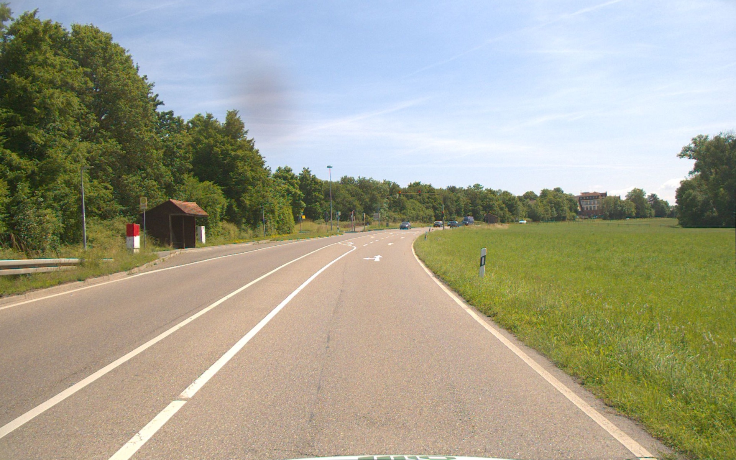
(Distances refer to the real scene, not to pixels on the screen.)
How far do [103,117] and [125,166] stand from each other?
3148 millimetres

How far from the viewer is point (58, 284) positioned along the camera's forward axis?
14.3m

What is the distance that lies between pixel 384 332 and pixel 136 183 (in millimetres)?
35218

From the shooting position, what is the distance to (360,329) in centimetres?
910

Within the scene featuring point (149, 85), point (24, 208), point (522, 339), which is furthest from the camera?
point (149, 85)

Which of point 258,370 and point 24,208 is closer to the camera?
point 258,370

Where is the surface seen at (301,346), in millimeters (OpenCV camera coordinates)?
(-915, 1457, 7866)

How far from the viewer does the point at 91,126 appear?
36.4 meters

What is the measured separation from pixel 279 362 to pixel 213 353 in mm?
962

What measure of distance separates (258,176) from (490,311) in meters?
57.9

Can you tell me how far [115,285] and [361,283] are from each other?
240 inches

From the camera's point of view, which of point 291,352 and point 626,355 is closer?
point 626,355

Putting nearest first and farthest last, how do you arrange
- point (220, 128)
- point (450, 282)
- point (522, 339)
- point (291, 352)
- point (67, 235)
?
point (291, 352) < point (522, 339) < point (450, 282) < point (67, 235) < point (220, 128)

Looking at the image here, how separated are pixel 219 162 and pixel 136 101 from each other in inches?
872

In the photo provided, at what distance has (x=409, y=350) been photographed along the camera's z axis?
24.7 feet

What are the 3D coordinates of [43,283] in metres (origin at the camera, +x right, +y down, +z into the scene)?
(-7.28, 1.21, 13.64)

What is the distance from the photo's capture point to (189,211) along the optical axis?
4119 cm

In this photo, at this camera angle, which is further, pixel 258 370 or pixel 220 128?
pixel 220 128

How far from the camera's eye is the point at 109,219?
119 ft

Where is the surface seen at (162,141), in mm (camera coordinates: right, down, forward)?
(-15851, -6072, 46449)

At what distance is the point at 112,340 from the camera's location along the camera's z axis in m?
8.10

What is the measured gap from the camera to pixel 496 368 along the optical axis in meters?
6.61

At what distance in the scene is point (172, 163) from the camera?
48.2 metres
